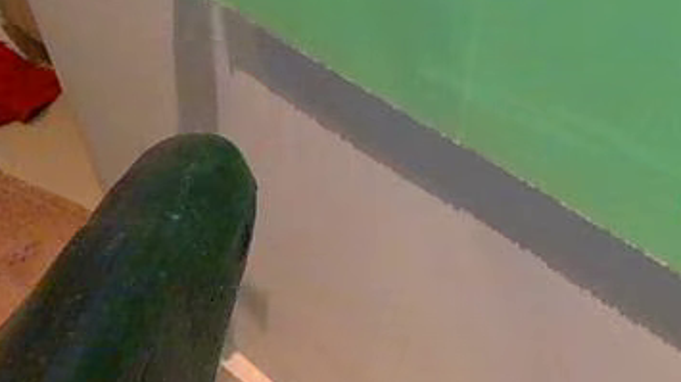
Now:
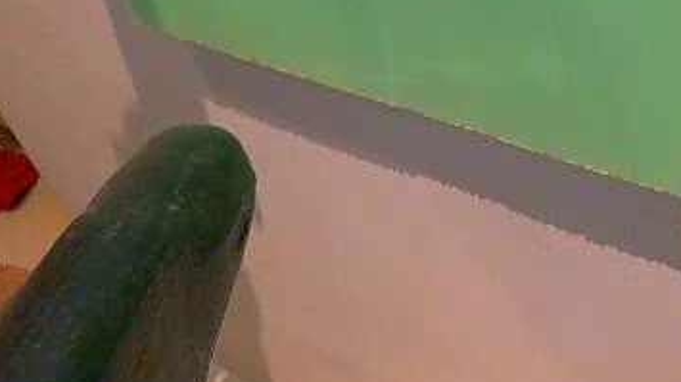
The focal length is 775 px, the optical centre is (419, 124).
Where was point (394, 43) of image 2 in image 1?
[473, 87]
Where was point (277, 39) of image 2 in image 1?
[350, 51]
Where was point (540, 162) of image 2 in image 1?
[590, 229]
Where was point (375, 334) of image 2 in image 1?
[373, 336]
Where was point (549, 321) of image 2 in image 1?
[557, 372]
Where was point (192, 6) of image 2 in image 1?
out of view
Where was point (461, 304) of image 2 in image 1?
[470, 333]
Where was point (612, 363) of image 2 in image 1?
out of view
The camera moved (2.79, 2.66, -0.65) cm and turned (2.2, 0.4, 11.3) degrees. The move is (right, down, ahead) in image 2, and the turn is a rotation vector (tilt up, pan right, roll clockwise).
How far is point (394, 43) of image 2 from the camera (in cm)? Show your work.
Match in image 1: (473, 87)
Lens distortion: small
With the camera's turn undone = (473, 87) rotated by (-2.2, -0.4, -11.3) degrees = (462, 107)
Disparity in x = 462 - 394 = 68 px
Pixels from centre = 462 - 419 = 43 px
Depth = (focal length * move right - pixels from centre * move ahead) / disparity = (775 * 2.79 - 43 * (-0.65)) / 68 = (2162.25 - (-27.95)) / 68 = 2190.2 / 68 = 32.2 cm
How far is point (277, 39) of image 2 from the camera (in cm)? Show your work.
Match in image 1: (350, 51)
Lens distortion: small
With the camera's turn undone = (350, 51) rotated by (-2.2, -0.4, -11.3) degrees = (335, 96)
Disparity in x = 335 - 277 = 58 px
Pixels from centre = 335 - 419 = -84 px
Depth = (focal length * move right - pixels from centre * move ahead) / disparity = (775 * 2.79 - (-84) * (-0.65)) / 58 = (2162.25 - 54.6) / 58 = 2107.65 / 58 = 36.3 cm
